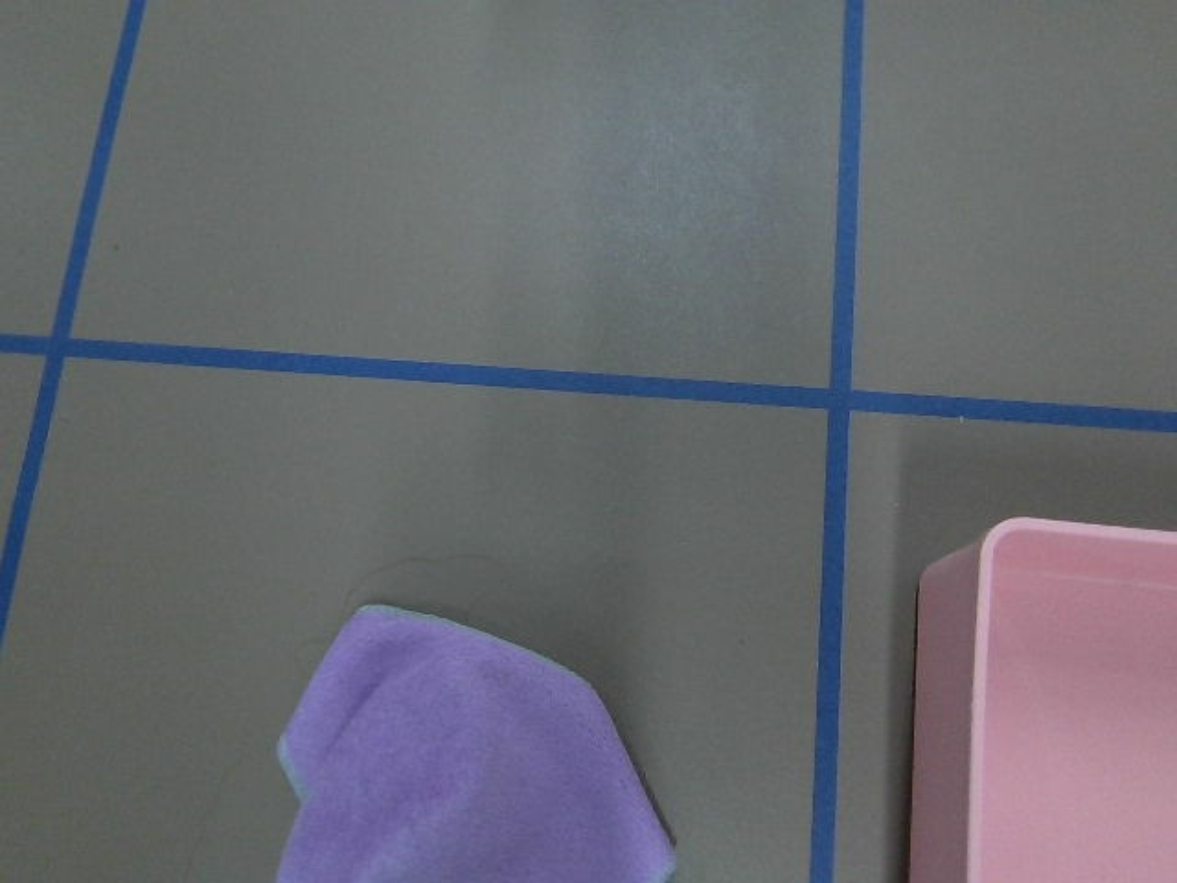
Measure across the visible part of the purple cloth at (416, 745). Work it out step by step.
Actual size: about 15.4 cm
Edges: (280, 745), (620, 745)
Apparent size = 620 - 280 = 340 px
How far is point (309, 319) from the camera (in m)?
0.434
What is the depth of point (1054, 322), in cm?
40.5
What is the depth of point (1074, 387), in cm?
39.8
